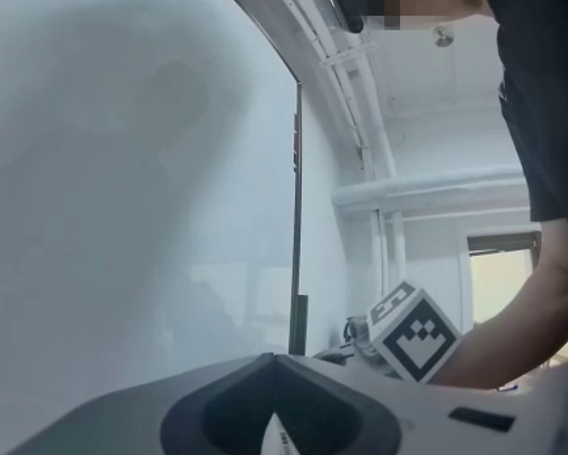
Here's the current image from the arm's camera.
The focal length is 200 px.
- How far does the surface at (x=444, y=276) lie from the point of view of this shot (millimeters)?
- 1486 mm
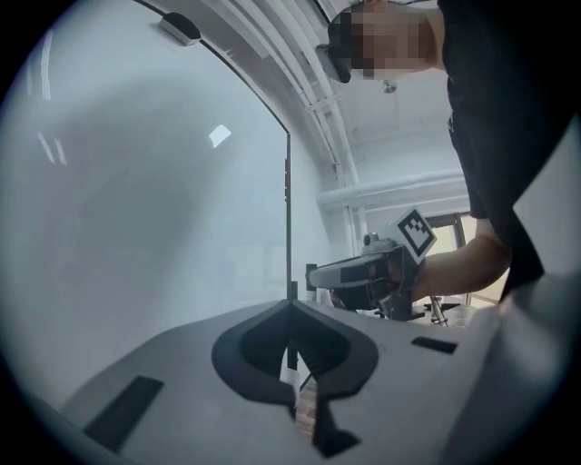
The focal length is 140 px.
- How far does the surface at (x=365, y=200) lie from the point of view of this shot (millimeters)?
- 1594 mm
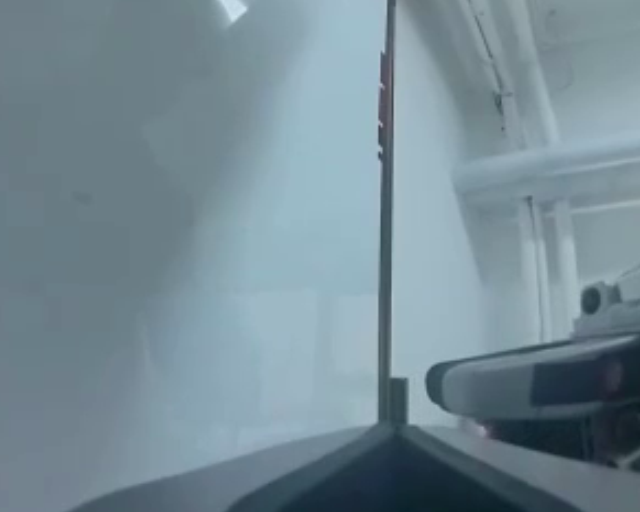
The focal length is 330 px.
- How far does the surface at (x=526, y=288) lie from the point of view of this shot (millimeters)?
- 1500 mm
